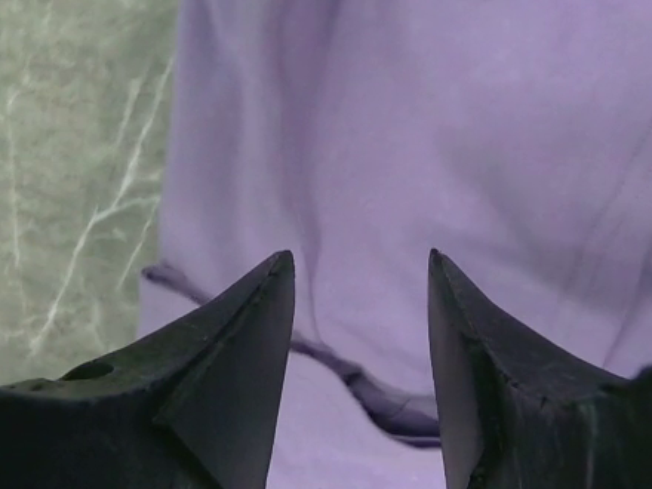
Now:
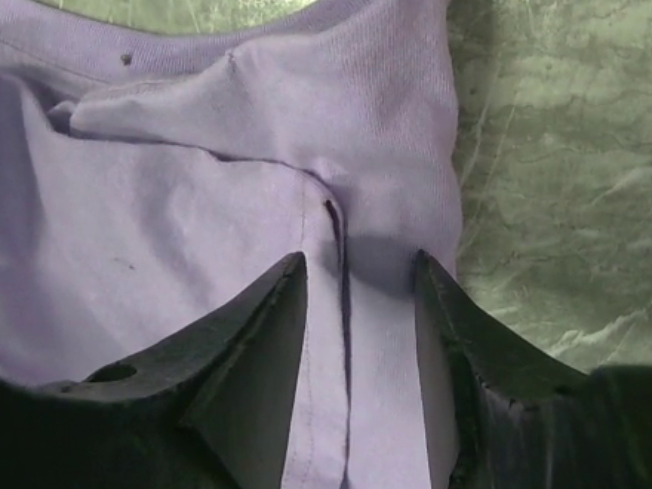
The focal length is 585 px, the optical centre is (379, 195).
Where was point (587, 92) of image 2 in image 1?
out of view
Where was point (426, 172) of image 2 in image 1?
out of view
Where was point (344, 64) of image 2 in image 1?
out of view
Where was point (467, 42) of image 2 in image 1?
out of view
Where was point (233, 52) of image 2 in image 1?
out of view
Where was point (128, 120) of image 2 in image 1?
out of view
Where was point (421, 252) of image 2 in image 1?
moved
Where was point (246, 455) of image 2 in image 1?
on the gripper
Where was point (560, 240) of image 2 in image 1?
out of view
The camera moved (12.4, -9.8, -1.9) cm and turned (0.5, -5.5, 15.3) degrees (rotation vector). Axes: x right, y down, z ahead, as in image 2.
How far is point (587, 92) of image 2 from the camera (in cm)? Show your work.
Match in image 1: out of view, so can't triangulate
Depth ≈ 13.5 cm
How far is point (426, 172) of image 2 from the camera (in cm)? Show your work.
Match in image 1: out of view, so can't triangulate
Depth ≈ 13.9 cm
